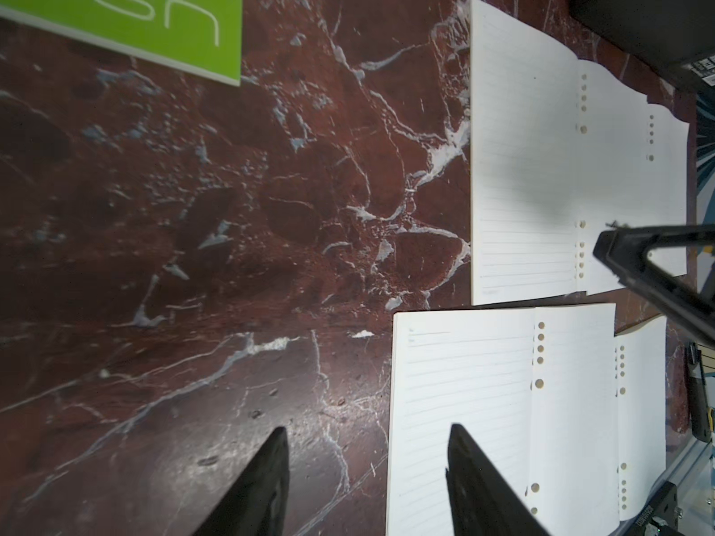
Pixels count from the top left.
From the look of it, the surface at (556,90) is 264 mm from the camera.
From the look of it, the surface at (498,132) is 231 mm from the camera.
From the look of it, the surface at (662,482) is 414 mm from the camera.
From the look of it, the surface at (210,224) is 140 mm from the camera.
From the look of it, the surface at (356,79) is 173 mm from the camera.
